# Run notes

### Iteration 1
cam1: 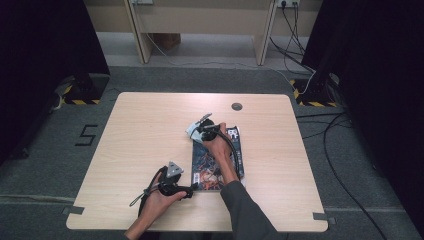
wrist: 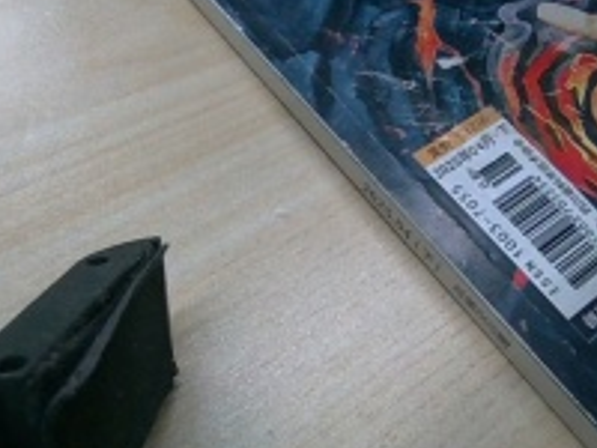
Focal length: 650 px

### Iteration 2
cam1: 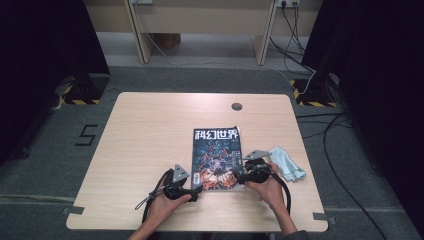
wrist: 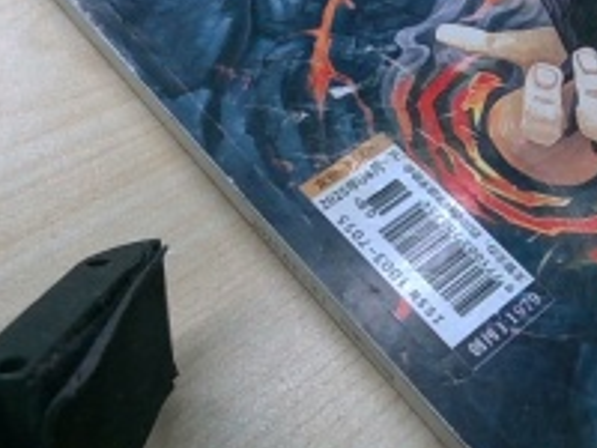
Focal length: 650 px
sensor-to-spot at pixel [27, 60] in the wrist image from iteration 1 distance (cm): 13.8
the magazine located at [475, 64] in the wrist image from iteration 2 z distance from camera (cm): 13.3
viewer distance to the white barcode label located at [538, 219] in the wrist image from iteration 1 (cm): 11.0
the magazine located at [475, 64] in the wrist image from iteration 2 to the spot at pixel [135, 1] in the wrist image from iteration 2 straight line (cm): 7.5
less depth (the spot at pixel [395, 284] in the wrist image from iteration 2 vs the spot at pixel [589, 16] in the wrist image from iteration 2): spot at pixel [395, 284] in the wrist image from iteration 2
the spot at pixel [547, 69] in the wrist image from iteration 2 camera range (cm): 13.1
